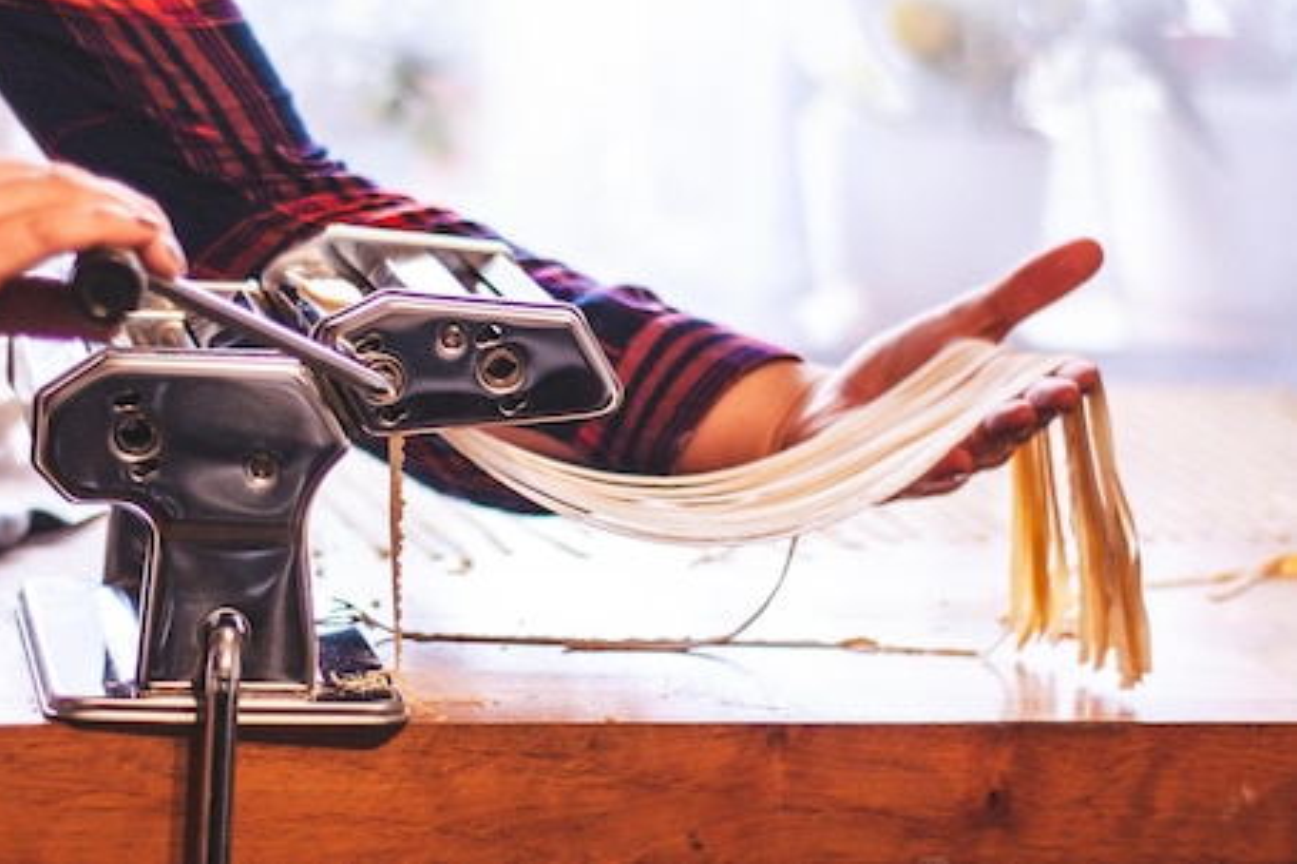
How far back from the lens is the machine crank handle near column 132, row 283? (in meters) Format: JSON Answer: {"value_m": 1.32}
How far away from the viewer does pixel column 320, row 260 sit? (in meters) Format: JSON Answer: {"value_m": 1.62}
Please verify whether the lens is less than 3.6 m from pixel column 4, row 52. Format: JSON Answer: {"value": true}
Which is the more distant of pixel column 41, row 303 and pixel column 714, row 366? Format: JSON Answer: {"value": "pixel column 714, row 366"}
